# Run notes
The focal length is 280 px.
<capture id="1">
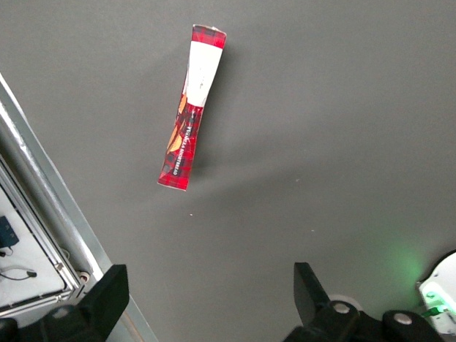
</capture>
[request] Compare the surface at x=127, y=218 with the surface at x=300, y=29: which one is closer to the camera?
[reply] The surface at x=300, y=29, I think.
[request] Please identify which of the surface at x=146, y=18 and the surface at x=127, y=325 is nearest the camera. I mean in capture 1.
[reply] It's the surface at x=146, y=18.
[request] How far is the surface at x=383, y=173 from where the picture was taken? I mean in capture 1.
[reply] I'd say 51.6 cm.
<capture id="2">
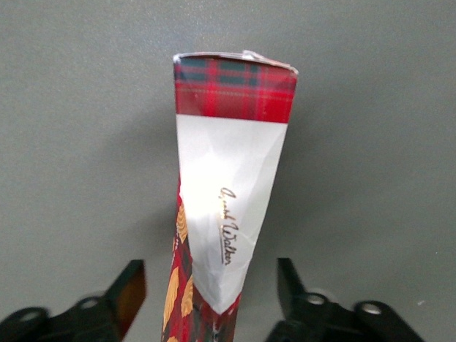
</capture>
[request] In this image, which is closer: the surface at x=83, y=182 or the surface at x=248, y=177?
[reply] The surface at x=248, y=177, by the look of it.
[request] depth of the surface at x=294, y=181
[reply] 22.2 cm from the camera.
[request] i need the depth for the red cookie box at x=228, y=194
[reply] Maybe 10.7 cm.
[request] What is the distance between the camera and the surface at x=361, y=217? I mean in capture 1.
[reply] That's 54.2 cm.
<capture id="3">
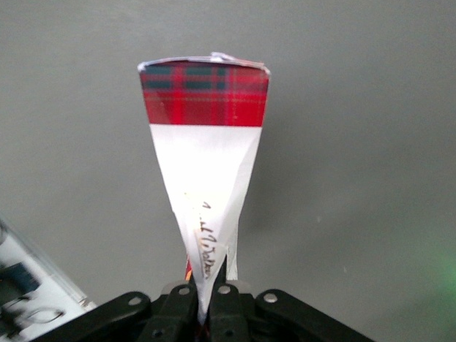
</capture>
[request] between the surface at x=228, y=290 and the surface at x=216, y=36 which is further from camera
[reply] The surface at x=216, y=36.
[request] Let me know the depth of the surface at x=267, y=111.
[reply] The depth is 36.5 cm.
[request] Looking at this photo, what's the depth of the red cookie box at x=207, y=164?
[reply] About 11.5 cm.
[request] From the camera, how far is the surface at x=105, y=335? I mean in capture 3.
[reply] 9.3 cm from the camera.
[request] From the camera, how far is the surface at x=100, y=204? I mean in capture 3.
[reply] 39.5 cm from the camera.
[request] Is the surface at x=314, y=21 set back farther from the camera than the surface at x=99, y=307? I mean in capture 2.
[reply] yes
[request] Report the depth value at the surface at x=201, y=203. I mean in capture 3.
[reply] The camera is 11.6 cm from the surface at x=201, y=203.
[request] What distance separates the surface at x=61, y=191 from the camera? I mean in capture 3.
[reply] 38.5 cm.
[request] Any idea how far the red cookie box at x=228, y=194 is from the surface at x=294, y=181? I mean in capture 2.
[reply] Close to 12.6 cm.
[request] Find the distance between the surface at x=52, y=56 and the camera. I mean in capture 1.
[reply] 42.9 cm, roughly.
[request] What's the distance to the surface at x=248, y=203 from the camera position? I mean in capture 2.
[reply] 10.8 cm, roughly.
